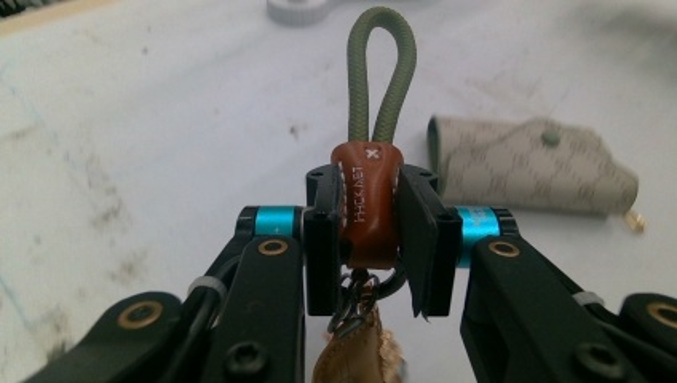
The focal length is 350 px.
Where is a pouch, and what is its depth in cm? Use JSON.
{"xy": [530, 163], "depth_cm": 18.9}
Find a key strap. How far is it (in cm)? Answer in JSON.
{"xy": [368, 205], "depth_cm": 10.3}
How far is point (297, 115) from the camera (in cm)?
24.4
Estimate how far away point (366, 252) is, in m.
0.10
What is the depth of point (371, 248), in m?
0.10
